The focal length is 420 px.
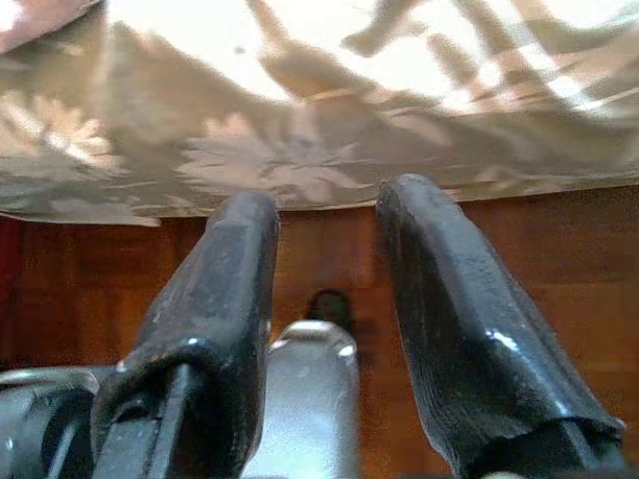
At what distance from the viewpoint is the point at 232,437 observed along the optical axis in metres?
0.063

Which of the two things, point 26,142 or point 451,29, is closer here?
point 451,29

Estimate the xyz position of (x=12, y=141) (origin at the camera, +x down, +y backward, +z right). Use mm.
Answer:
(-73, -309, -230)

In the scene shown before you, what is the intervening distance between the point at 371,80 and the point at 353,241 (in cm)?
44.3

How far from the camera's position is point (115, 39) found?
25.8 centimetres

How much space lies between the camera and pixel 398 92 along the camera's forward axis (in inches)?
10.19

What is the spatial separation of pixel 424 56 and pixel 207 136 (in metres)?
0.158

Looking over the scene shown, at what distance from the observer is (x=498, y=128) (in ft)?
0.940

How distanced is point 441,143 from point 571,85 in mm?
89

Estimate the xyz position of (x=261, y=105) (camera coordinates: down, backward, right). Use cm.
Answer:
(-8.8, -27.4, -3.9)

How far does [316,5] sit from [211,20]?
0.065 metres

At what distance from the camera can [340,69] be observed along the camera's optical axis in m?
0.251

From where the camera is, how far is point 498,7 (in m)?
0.240

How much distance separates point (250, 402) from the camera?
0.205 feet

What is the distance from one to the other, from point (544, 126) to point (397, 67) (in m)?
0.116

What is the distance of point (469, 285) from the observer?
0.199ft

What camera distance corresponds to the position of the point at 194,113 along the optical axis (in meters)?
0.283

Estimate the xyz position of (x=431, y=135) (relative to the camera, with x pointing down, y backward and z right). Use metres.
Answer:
(-0.075, -0.297, 0.080)

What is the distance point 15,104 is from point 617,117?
41.8 centimetres

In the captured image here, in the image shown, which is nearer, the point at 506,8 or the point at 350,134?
the point at 506,8
